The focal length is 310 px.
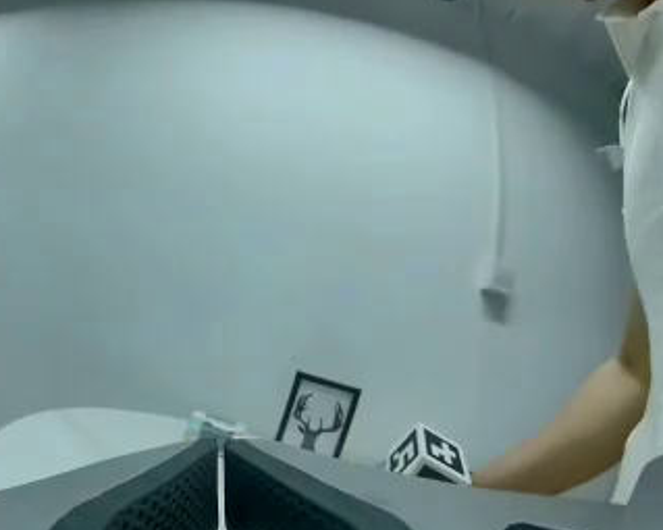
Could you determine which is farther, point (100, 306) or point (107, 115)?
point (107, 115)

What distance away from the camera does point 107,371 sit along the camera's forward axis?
0.663 meters

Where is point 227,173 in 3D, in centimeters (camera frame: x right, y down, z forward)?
(-28.1, -26.5, 84.5)

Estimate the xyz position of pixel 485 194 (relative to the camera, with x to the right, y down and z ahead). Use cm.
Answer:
(49.8, -22.3, 103.5)

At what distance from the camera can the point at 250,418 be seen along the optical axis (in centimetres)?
74.3

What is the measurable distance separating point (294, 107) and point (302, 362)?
75.5cm

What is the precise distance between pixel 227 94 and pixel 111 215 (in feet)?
1.728

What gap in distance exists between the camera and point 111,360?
67.1 cm

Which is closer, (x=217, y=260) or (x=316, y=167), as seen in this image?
(x=217, y=260)

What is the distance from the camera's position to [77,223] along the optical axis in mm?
710

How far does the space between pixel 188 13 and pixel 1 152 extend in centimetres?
88.3

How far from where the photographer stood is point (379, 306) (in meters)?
0.878

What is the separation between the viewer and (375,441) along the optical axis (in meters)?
0.815

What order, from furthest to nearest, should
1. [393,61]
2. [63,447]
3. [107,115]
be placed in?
[393,61] → [107,115] → [63,447]

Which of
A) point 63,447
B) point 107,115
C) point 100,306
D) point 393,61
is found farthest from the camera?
point 393,61

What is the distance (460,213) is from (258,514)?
1031 mm

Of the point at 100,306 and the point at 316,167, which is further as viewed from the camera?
the point at 316,167

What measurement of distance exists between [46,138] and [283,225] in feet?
2.837

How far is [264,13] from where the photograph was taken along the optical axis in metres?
1.007

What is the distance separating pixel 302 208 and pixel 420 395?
0.607 metres

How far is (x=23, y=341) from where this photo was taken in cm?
60.2

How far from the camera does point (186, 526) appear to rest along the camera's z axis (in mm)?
70

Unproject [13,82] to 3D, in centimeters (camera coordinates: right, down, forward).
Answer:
(-116.0, -79.0, 72.6)
